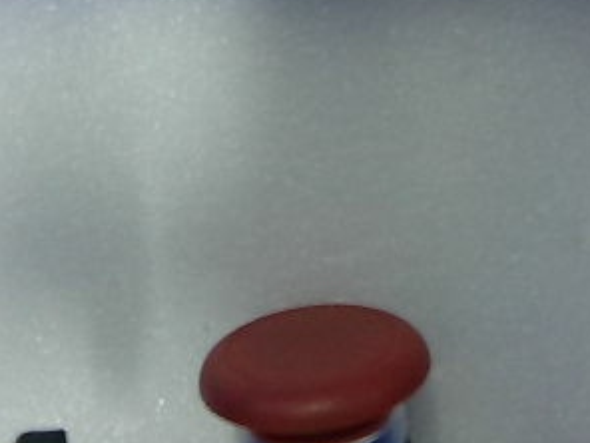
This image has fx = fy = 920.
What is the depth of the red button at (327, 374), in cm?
14.8
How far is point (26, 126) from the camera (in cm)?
16.9
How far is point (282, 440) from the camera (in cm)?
14.5
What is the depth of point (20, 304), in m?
0.174
